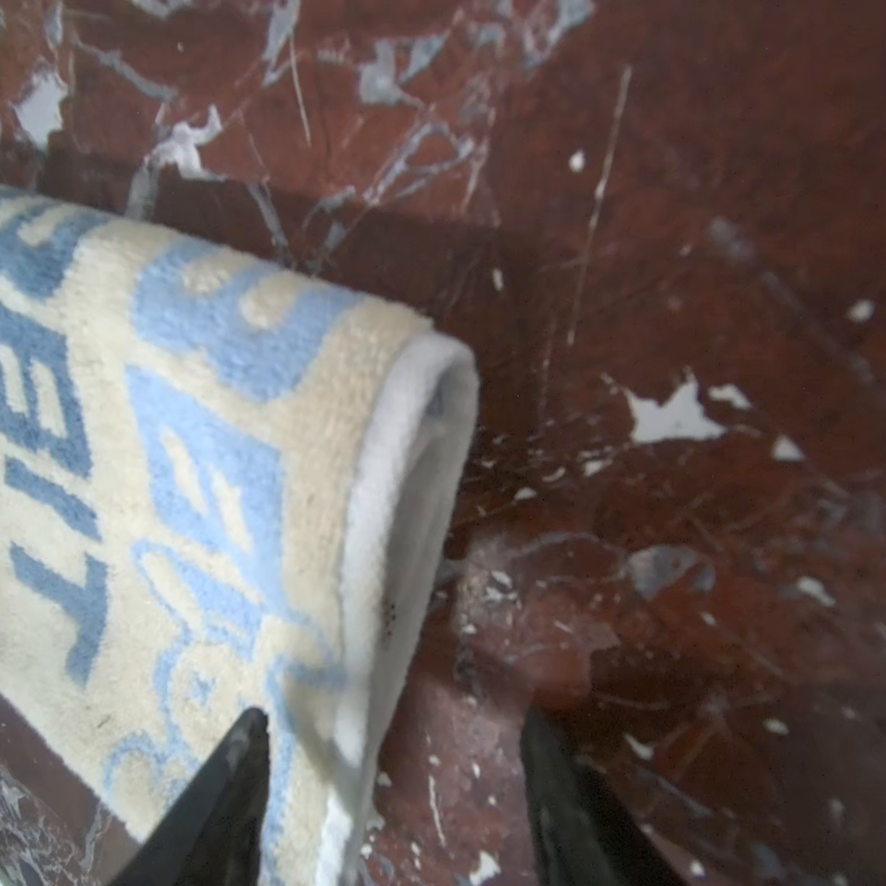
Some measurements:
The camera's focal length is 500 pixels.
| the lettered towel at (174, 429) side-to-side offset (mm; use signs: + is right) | -40 |
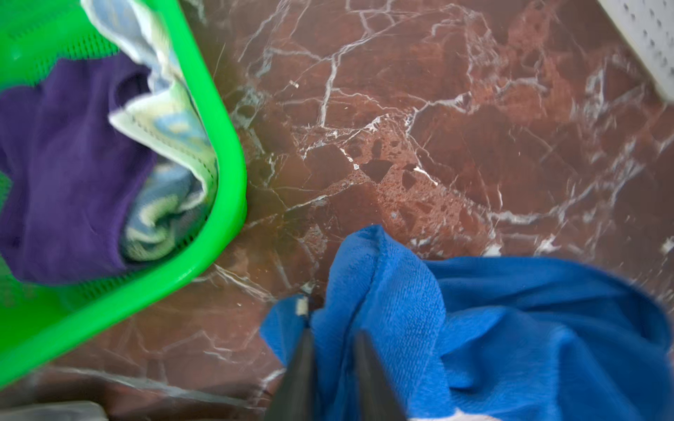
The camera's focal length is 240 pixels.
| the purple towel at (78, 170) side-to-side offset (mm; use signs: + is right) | -181 |
